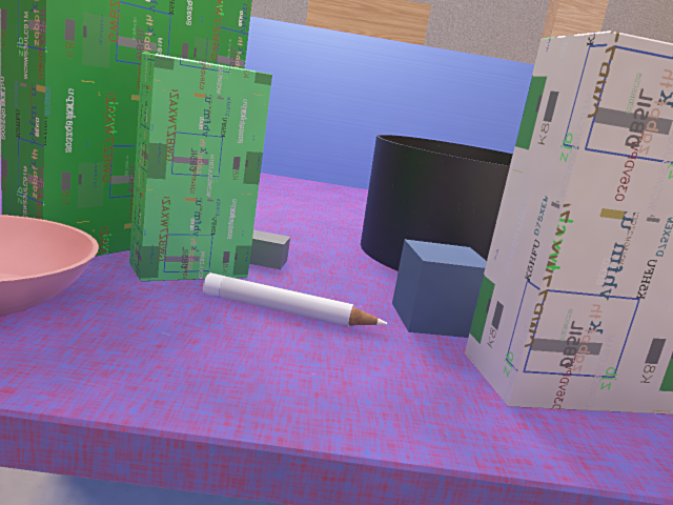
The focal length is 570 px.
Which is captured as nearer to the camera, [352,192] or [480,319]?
[480,319]

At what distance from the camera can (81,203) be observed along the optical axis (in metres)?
0.420

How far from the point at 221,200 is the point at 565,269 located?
0.244 m

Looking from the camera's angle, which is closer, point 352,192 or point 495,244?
point 495,244

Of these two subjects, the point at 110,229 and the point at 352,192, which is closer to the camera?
the point at 110,229

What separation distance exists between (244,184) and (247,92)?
0.067 metres

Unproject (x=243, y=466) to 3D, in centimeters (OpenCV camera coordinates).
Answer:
(-4.1, 9.5, 25.3)

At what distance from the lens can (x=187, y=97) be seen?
0.385 meters

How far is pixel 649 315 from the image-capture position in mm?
316

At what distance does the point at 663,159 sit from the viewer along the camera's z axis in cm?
28.8

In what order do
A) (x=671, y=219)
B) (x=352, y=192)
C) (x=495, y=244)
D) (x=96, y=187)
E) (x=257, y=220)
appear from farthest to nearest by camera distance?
(x=352, y=192), (x=257, y=220), (x=96, y=187), (x=495, y=244), (x=671, y=219)

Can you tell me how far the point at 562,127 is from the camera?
0.294 metres

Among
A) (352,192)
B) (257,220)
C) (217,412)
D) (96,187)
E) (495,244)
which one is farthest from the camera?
(352,192)

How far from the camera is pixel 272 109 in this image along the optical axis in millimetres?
925

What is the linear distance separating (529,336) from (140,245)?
26.9cm

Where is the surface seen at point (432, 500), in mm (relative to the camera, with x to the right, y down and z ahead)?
(44, 112, 258)

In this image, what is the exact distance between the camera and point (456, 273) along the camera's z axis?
0.390 metres

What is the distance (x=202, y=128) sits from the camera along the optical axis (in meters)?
0.397

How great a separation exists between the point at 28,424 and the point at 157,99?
0.219 meters

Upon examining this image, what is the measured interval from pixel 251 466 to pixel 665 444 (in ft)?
0.729

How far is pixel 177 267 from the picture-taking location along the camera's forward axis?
0.420m

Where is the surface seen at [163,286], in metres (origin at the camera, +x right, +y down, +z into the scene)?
(-0.124, 0.025, 0.408)

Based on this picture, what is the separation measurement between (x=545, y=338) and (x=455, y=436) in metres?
0.075
